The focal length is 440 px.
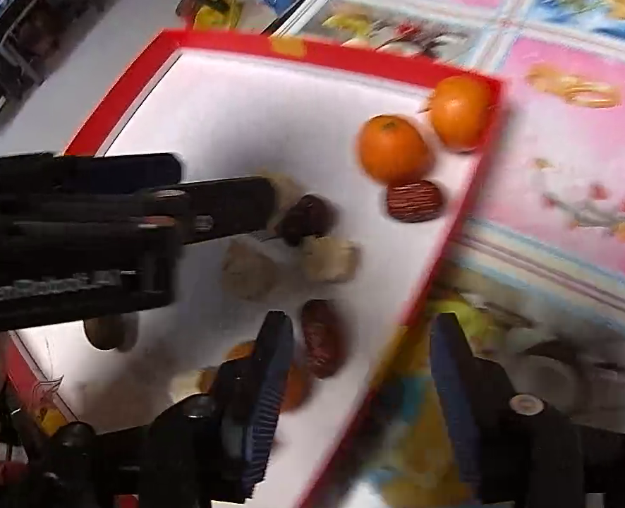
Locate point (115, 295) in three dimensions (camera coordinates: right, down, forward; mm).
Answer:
(-42, 9, 85)

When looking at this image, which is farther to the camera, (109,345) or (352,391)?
(109,345)

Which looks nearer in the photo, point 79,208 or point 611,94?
point 79,208

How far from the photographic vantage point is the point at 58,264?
77 millimetres

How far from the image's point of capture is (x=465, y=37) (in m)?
0.234

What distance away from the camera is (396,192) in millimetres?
186

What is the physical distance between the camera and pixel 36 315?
0.250 ft

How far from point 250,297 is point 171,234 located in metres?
0.116

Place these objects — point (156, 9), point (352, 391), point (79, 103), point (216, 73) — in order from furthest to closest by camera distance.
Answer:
point (156, 9), point (79, 103), point (216, 73), point (352, 391)

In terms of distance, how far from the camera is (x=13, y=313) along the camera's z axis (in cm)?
7.3

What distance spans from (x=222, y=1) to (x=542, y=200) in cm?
202.1

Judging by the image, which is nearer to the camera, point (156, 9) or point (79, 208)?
point (79, 208)

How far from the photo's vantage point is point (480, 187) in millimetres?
192

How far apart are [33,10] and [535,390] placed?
169.55 inches

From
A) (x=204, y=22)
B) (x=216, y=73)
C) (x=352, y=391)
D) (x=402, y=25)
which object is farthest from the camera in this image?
(x=204, y=22)

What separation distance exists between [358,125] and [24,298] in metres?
0.189

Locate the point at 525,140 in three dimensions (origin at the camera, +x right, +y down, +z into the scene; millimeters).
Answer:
(105, -55, 192)

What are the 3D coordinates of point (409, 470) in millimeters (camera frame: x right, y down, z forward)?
(36, 87, 154)

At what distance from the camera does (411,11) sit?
260 mm

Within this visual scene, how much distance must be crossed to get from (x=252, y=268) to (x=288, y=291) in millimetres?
20

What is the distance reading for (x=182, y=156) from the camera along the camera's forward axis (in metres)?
0.262

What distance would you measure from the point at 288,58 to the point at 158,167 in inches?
4.77

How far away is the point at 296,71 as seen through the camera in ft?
0.840
